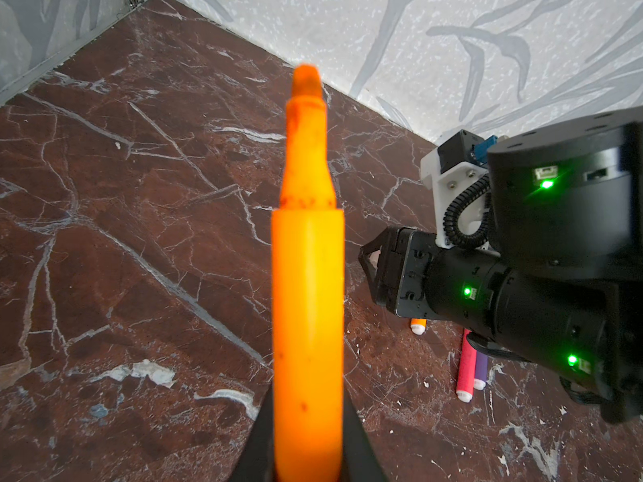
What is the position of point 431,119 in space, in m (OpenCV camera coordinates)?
(0.218, -0.226, 0.547)

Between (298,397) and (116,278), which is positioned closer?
(298,397)

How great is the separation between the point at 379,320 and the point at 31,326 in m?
0.302

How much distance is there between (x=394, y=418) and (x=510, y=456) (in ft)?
0.487

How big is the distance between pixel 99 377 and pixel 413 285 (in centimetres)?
24.4

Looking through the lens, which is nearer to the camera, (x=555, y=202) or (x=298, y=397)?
(x=298, y=397)

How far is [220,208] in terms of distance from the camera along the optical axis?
0.290 metres

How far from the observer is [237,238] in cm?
28.2

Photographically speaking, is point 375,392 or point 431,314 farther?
point 375,392

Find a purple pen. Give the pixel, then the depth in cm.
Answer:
[480,370], 32.2 cm

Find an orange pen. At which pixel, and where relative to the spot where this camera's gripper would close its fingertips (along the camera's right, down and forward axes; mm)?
(308, 292), offset (3, -41, -44)

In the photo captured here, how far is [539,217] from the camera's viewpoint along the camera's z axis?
125 millimetres

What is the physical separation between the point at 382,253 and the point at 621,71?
0.538 metres

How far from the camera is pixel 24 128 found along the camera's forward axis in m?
0.241

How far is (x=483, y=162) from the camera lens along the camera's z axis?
0.221 m

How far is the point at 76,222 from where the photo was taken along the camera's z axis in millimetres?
226

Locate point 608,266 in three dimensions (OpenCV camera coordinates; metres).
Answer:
(0.120, 0.010, 0.119)

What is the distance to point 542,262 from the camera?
13.1 cm

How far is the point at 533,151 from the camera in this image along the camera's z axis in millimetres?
119
